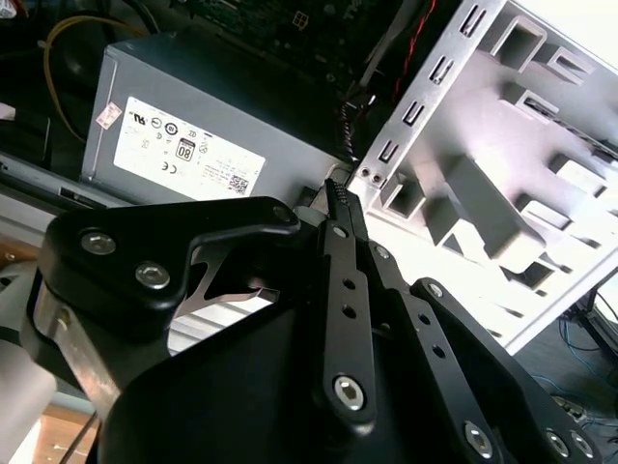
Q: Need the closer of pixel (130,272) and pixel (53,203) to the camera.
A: pixel (130,272)
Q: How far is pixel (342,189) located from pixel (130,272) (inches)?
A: 4.1 inches
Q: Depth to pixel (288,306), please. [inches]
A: 3.6 inches
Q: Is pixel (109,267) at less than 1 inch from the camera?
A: no
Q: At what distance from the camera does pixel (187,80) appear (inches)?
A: 7.7 inches
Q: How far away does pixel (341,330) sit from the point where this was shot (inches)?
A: 3.1 inches
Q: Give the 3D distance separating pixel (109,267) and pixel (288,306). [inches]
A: 1.6 inches
